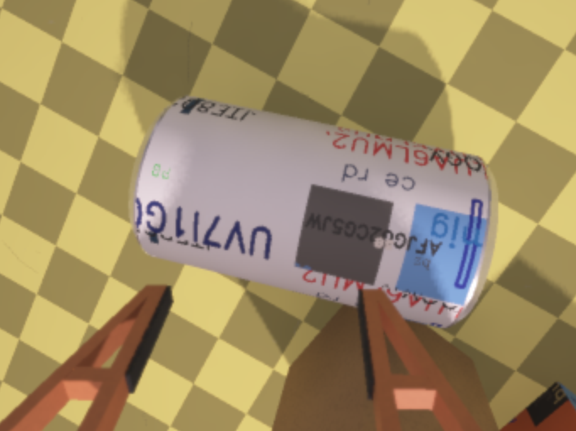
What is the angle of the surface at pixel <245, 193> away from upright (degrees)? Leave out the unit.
74
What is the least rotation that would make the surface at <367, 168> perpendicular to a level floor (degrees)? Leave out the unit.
42
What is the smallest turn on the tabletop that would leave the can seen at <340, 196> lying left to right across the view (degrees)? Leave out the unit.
10
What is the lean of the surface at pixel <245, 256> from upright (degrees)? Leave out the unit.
67
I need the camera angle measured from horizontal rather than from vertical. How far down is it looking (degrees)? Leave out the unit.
70
